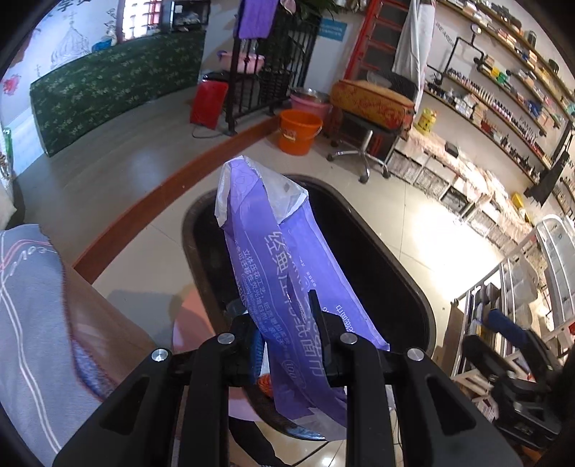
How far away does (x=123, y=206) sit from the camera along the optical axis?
76.1 cm

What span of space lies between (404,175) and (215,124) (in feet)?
4.739

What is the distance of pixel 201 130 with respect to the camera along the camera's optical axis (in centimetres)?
120.9

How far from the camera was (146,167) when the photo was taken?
92.6cm

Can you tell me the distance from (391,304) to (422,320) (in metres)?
0.049

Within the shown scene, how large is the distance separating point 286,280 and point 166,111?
1.963m

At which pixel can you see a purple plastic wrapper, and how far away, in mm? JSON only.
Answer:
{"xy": [276, 259], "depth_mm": 85}

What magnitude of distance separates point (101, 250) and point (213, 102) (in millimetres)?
1071

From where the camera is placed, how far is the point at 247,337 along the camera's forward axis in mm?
78

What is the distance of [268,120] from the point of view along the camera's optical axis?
1440 millimetres

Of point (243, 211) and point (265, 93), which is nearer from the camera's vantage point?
point (243, 211)

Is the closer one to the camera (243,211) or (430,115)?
(243,211)

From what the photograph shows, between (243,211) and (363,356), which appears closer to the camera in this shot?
(363,356)

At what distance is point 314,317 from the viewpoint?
0.089 meters

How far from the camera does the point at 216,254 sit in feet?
0.962

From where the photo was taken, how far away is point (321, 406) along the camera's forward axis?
7.3cm

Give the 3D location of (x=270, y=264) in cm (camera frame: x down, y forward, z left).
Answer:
(0.9, 8.4, 0.7)

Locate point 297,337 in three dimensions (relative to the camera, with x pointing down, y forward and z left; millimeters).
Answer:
(37, 80, -3)
